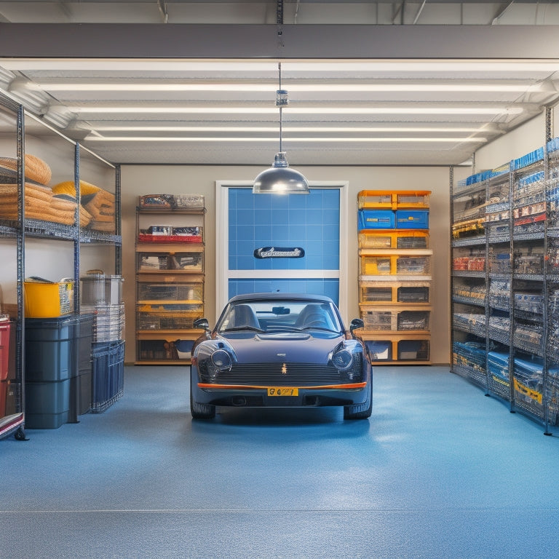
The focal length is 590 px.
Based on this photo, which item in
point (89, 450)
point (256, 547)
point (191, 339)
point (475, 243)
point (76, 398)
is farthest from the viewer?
point (191, 339)

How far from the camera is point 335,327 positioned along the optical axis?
6055 millimetres

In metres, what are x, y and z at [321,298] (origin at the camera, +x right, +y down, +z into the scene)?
(0.45, 0.21, 6.43)

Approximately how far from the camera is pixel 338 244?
9484mm

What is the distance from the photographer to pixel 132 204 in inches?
374

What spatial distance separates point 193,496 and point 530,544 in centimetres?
190

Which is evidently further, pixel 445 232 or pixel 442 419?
pixel 445 232

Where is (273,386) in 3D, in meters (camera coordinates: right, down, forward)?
(-0.05, 0.94, 5.20)

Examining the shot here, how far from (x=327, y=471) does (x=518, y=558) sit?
155 centimetres

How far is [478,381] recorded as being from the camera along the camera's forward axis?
7441 millimetres

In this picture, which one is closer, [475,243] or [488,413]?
[488,413]

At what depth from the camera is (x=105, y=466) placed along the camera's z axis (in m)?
4.26

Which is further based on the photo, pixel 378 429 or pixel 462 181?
pixel 462 181

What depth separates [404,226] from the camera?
916 cm

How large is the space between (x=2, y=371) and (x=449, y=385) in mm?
5278

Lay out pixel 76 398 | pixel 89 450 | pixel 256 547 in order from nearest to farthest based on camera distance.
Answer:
pixel 256 547, pixel 89 450, pixel 76 398

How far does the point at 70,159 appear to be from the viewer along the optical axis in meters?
8.33

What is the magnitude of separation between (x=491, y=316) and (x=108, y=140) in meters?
5.49

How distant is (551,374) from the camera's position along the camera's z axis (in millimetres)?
5340

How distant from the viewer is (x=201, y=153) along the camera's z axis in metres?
8.75

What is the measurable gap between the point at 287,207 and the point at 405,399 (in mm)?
3893

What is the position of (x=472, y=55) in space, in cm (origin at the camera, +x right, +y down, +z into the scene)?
(143, -165, 439)

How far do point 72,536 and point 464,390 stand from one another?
541 centimetres
